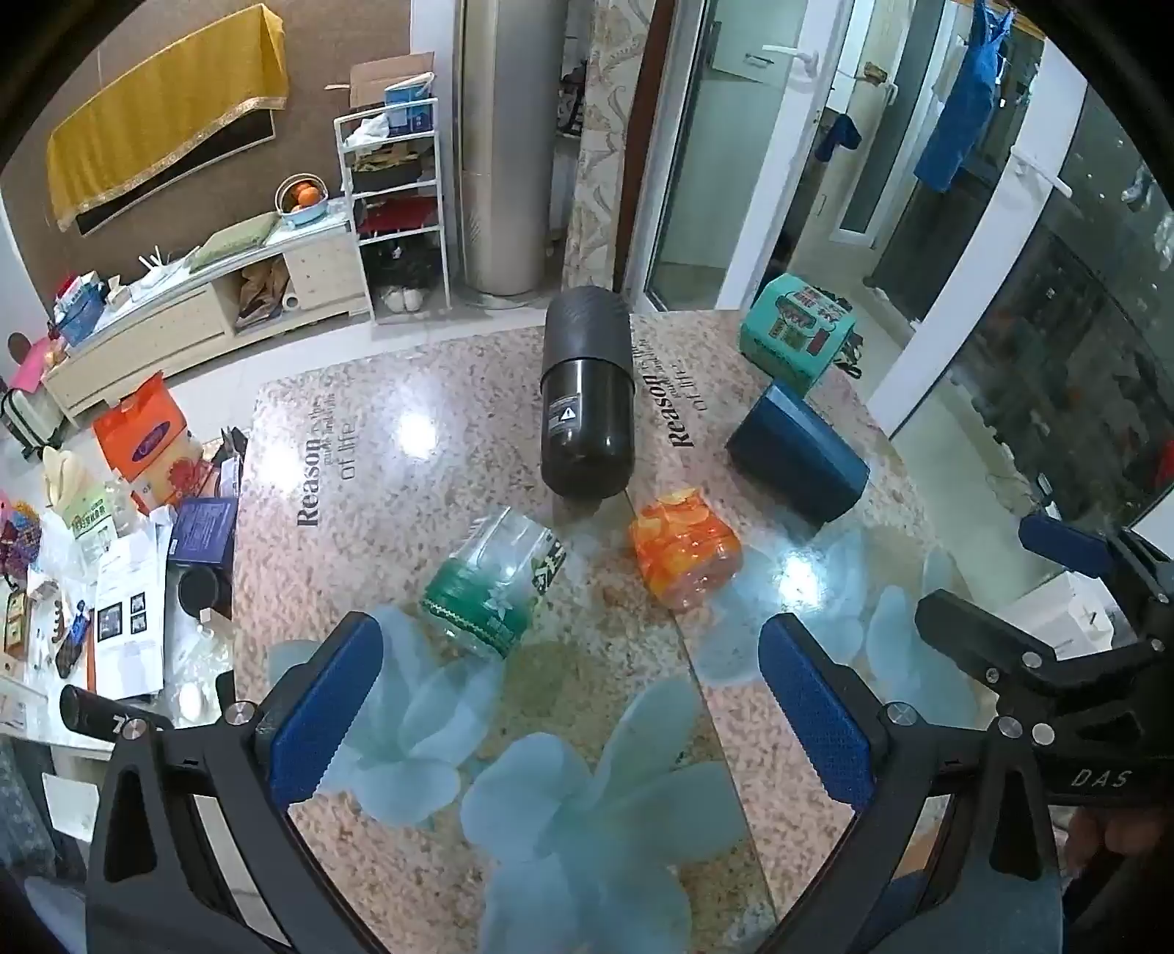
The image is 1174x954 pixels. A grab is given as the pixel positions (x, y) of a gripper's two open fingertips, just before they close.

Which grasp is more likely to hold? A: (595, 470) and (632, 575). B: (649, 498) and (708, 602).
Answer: B

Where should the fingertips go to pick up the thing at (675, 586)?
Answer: [[630, 512], [738, 590]]

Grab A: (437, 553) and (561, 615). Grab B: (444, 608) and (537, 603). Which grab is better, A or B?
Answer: A

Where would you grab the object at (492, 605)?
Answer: [[440, 559], [554, 616]]

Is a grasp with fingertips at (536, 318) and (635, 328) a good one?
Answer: No

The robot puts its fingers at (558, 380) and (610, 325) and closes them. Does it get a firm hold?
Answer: No

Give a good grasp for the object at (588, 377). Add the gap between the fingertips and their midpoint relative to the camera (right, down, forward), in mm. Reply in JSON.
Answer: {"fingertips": [[529, 379], [643, 387]], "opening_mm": 90, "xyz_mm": [7, -82, 348]}

